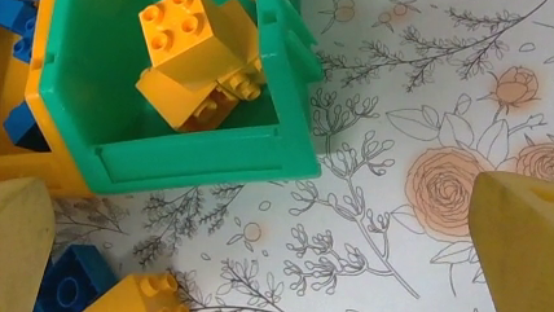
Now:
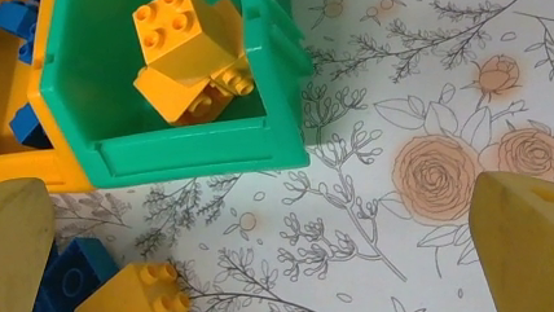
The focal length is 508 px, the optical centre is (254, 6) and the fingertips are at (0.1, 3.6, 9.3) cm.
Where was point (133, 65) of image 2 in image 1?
[136, 66]
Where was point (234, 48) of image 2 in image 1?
[244, 52]
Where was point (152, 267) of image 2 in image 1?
[153, 278]
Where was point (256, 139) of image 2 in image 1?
[266, 147]
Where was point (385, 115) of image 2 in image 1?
[397, 125]
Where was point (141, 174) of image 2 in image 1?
[143, 180]
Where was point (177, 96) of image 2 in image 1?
[183, 100]
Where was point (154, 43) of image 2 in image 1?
[162, 45]
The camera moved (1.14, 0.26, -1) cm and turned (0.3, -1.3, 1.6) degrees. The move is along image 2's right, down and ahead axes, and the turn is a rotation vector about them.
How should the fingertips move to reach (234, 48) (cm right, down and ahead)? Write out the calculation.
In image 1: (244, 52)
Lens distortion: small
With the camera's turn undone = (244, 52) rotated by (-0.3, 1.3, -1.6) degrees = (257, 55)
Shift in x = 257 − 234 = 23 px
Pixels from centre = 257 − 254 = 3 px
Depth = (focal length × move right − pixels from centre × move ahead) ÷ shift = (508 × 1.14 − 3 × (-1)) ÷ 23 = (579.12 − (-3)) ÷ 23 = 582.12 ÷ 23 = 25.3 cm
Right of the camera = (x − centre x) × depth ÷ focal length = (234 − 254) × 25.3 ÷ 508 = -1.0 cm
Down from the camera = (y − centre y) × depth ÷ focal length = (48 − 6) × 25.3 ÷ 508 = 2.1 cm
From the fingertips = (right, down, depth) − fingertips = (-1.0, 2.1, 25.3) − (0.1, 3.6, 9.3) = (-1.1, -1.5, 16.0) cm
If I closed now, would that point be between the fingertips? no
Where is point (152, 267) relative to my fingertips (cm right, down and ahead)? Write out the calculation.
In image 1: (153, 278)
Lens distortion: small
With the camera's turn undone = (153, 278) rotated by (-0.3, 1.3, -1.6) degrees = (172, 283)
Shift in x = 172 − 152 = 20 px
Pixels from centre = 172 − 254 = -82 px
Depth = (focal length × move right − pixels from centre × move ahead) ÷ shift = (508 × 1.14 − (-82) × (-1)) ÷ 20 = (579.12 − 82) ÷ 20 = 497.12 ÷ 20 = 24.9 cm
Right of the camera = (x − centre x) × depth ÷ focal length = (152 − 254) × 24.9 ÷ 508 = -5.0 cm
Down from the camera = (y − centre y) × depth ÷ focal length = (267 − 6) × 24.9 ÷ 508 = 12.8 cm
From the fingertips = (right, down, depth) − fingertips = (-5.0, 12.8, 24.9) − (0.1, 3.6, 9.3) = (-5.1, 9.2, 15.6) cm
If I closed now, would that point be between the fingertips? no
